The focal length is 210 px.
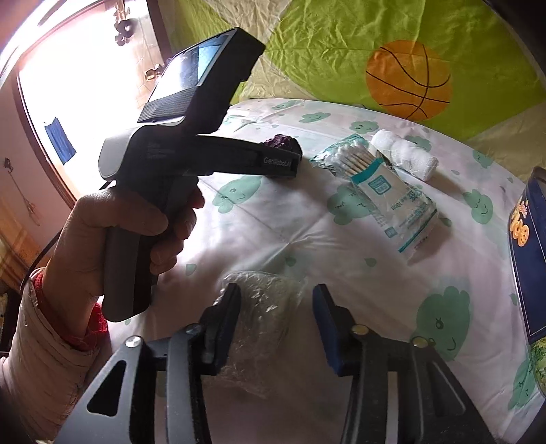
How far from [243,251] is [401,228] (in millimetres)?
122

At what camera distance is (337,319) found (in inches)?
3.35

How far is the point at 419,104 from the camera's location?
0.232 m

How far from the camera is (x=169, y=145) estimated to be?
0.280 feet

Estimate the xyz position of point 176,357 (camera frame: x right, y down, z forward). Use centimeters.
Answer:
(-3.5, 4.4, 6.0)

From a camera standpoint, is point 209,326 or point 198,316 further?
point 198,316

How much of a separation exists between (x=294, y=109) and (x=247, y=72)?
1.088 feet

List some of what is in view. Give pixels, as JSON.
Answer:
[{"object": "crumpled clear plastic bag", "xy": [262, 307]}]

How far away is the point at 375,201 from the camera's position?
0.142 m

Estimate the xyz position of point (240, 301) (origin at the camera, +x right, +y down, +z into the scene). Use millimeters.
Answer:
(-20, 39, 118)

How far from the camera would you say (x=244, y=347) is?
112 mm

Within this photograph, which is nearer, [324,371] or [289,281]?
[324,371]

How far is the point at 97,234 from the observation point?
0.095 metres

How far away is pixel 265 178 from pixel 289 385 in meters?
0.195

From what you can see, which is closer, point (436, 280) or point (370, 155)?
point (436, 280)

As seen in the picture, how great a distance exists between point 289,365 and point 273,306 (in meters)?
0.038

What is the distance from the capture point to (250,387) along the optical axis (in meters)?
0.098

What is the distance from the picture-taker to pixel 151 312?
0.139 metres
